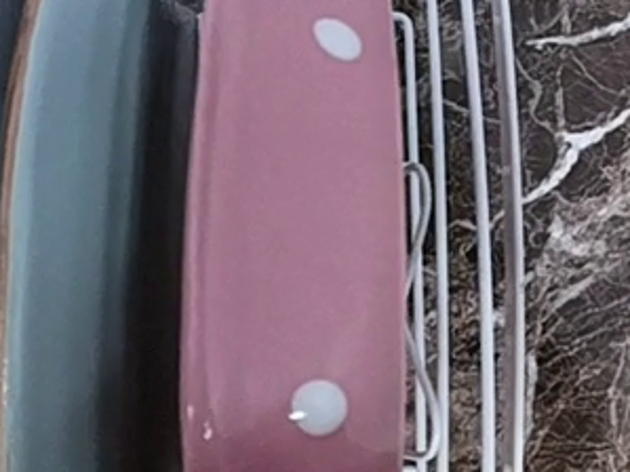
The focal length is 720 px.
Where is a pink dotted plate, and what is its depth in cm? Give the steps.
Position in the image: (291, 274)
Opposite edges: (184, 253), (405, 253)
Apparent size = 405 - 184 = 221 px
True size ~ 2.6 cm
Distance from the camera = focal length * true size / apparent size = 720 * 2.6 / 221 = 8.5 cm
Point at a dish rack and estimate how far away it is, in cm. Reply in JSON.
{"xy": [506, 169], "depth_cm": 28.2}
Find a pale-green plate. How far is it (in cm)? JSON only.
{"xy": [70, 274], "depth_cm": 8.4}
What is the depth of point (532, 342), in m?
0.26
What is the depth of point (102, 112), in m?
0.09
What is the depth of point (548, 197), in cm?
27.9
